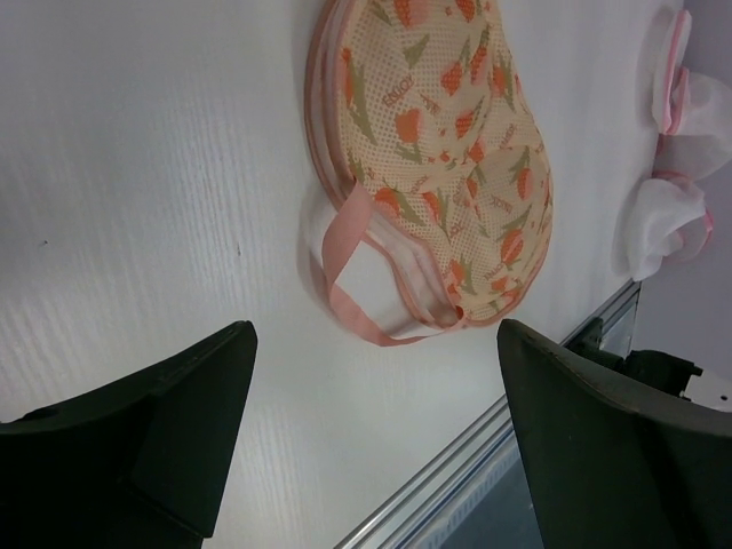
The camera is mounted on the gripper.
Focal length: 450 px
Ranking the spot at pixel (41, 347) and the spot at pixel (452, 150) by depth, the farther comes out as the spot at pixel (452, 150).
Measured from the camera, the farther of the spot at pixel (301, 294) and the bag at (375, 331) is the bag at (375, 331).
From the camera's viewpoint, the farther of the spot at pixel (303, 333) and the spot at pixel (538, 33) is the spot at pixel (538, 33).
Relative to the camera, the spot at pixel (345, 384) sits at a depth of 324 millimetres.
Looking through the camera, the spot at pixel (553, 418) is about 104 millimetres away.
